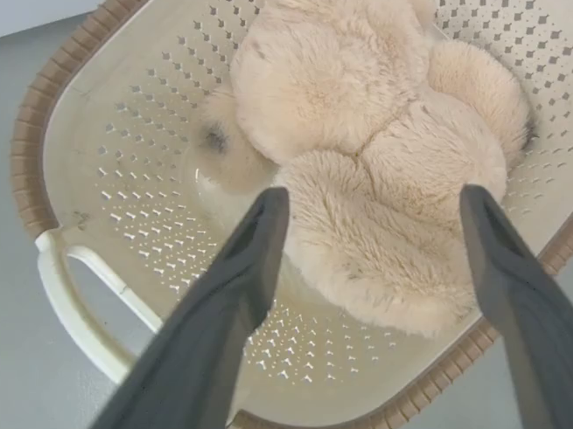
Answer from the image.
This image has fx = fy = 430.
Of the two, the point at x=445, y=181 and the point at x=206, y=155, the one nearest the camera is the point at x=445, y=181.
The segment joining the point at x=445, y=181 and the plush toy near x=349, y=105 has a length of 70 mm.
A string stretched from the point at x=206, y=155 to the point at x=499, y=183 would measure 207 mm.
Seen from the camera, the plush toy near x=349, y=105 lies at a depth of 237 mm.
The camera sees the point at x=321, y=138 at a depth of 246 mm.
The point at x=336, y=352 lies at a distance from the point at x=193, y=194 of about 169 mm.
